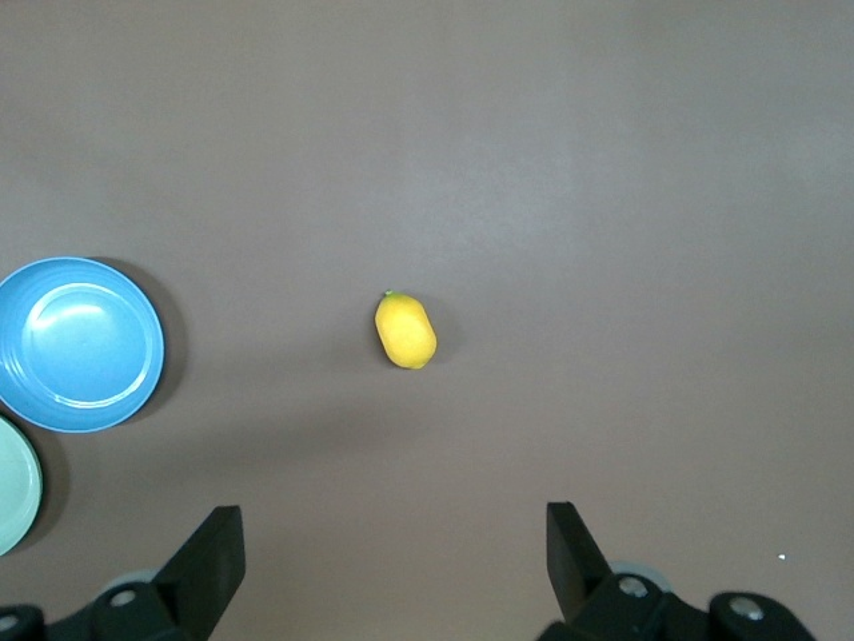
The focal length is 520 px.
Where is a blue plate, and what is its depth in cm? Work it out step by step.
Location: (82, 333)
Endpoints: (82, 258), (82, 432)
Size in the image = 432 − 258 = 174 px
Physical size ≈ 19.6 cm
Distance from the camera = focal length × physical size ÷ size in the image = 520 × 19.6 ÷ 174 = 58.6 cm
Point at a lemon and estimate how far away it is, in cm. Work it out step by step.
Location: (404, 327)
Endpoints: (388, 291), (420, 367)
Size in the image = √((420 − 388)² + (367 − 291)²) = 82 px
Physical size ≈ 9.3 cm
Distance from the camera = focal length × physical size ÷ size in the image = 520 × 9.3 ÷ 82 = 59.0 cm
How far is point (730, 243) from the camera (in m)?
0.622
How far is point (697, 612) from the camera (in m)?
0.105
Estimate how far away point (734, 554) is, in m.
0.667
